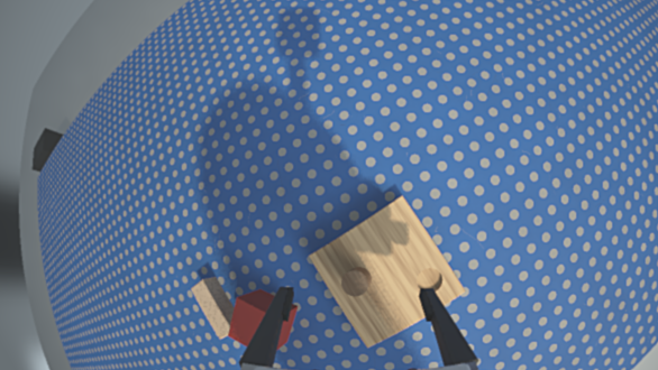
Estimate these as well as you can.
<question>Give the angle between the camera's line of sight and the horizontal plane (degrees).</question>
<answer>72°.</answer>
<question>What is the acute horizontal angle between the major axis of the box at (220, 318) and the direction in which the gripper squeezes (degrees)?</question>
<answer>51°.</answer>
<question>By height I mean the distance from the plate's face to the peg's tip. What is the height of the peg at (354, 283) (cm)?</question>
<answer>1.7 cm.</answer>
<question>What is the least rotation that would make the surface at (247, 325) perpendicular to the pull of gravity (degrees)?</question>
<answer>0°.</answer>
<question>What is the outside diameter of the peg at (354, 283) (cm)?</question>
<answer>1.8 cm.</answer>
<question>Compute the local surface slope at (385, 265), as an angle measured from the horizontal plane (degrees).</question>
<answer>0°.</answer>
